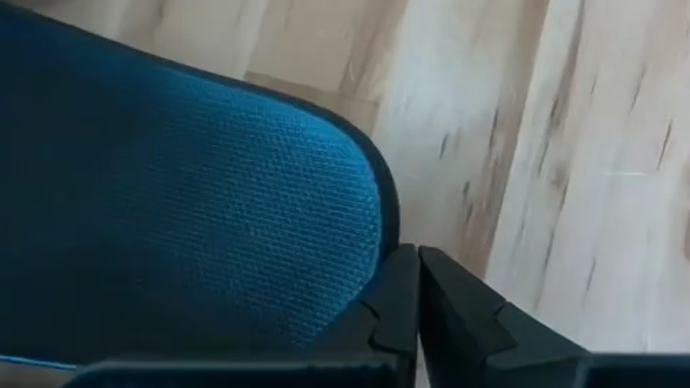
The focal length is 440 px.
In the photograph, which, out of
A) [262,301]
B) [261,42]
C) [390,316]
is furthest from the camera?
[261,42]

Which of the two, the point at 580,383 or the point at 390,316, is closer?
the point at 580,383

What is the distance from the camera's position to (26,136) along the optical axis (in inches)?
5.03

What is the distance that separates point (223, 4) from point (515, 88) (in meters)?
0.095

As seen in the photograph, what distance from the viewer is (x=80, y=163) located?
0.126 meters

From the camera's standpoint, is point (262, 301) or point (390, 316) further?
point (262, 301)

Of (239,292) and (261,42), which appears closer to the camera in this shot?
(239,292)

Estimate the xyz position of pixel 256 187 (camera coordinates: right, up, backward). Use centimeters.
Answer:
(-2.4, 0.2, -12.1)

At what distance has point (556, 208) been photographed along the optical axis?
12.8 centimetres

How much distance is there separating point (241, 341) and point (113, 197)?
0.171 ft

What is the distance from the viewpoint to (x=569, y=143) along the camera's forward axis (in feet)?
0.422

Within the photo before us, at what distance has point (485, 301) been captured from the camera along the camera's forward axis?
7.1cm

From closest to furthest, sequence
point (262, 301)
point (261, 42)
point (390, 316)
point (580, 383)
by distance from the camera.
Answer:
1. point (580, 383)
2. point (390, 316)
3. point (262, 301)
4. point (261, 42)

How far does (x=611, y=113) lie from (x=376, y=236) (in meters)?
0.083

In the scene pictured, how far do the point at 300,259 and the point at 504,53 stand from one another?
0.287ft

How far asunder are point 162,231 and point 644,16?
0.517 feet

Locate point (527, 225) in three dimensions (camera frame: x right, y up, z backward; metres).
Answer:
(0.055, -0.010, -0.128)

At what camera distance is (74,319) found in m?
0.123

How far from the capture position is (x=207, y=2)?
0.142 meters

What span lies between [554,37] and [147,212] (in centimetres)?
13.1

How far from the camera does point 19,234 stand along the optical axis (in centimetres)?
12.6

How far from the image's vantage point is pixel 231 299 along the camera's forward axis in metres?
0.119

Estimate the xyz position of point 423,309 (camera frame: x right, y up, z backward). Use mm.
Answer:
(15, -23, -85)
